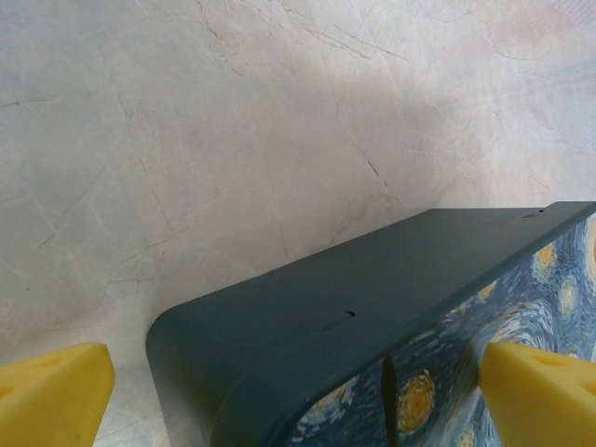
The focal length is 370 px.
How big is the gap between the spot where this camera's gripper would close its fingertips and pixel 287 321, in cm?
1.2

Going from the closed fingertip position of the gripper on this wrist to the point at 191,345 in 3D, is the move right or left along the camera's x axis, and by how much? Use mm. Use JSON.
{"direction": "left", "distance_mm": 26}

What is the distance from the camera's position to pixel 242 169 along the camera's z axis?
0.135 meters

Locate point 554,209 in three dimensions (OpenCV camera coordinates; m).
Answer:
(0.103, -0.006, 0.142)

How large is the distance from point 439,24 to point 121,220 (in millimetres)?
195

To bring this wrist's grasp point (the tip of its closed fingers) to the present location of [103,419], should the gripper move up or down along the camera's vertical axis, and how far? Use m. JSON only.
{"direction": "down", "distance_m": 0.025}

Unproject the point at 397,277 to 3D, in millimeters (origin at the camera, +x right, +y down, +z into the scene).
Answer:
(30, 15, 105)

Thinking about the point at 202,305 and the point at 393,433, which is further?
the point at 202,305

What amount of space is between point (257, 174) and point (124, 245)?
53mm

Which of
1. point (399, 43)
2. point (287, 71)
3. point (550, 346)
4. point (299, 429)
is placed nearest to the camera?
point (299, 429)

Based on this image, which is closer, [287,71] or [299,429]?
[299,429]

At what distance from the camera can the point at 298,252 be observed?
0.151m

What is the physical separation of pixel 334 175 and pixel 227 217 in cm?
5.4

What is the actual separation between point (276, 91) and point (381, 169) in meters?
0.066

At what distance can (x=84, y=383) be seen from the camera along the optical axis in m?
0.082

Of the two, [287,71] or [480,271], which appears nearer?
[480,271]

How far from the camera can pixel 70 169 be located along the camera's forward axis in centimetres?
10.4

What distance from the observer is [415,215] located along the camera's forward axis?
0.194 metres

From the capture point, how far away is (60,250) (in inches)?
4.06

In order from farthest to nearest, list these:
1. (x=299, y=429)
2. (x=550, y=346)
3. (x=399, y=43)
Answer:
(x=399, y=43), (x=550, y=346), (x=299, y=429)

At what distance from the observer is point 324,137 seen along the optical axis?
0.516 ft

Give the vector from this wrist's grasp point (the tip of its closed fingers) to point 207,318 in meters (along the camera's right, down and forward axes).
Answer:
(-0.025, -0.008, 0.011)

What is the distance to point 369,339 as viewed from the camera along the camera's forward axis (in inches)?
2.87

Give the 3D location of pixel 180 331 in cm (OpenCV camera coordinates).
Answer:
(-3.1, 3.0, 10.2)

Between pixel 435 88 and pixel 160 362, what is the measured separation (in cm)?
19.1

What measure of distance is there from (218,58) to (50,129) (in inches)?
2.33

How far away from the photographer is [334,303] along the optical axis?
0.095 m
